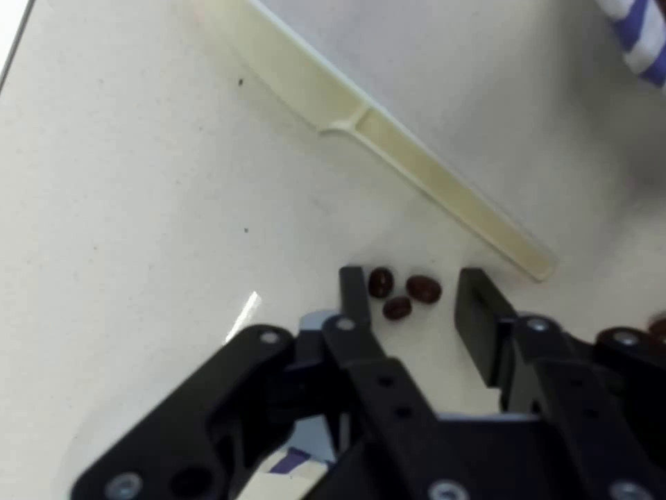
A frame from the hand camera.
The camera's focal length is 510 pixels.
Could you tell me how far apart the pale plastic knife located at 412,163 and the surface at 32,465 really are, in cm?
17.2cm.
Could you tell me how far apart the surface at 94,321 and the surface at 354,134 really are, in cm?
10.5cm.
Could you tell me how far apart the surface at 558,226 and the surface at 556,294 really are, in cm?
2.5cm.
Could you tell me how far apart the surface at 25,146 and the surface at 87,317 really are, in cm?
5.7cm.
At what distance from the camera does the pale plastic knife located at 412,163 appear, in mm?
159mm.
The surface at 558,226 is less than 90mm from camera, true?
No.
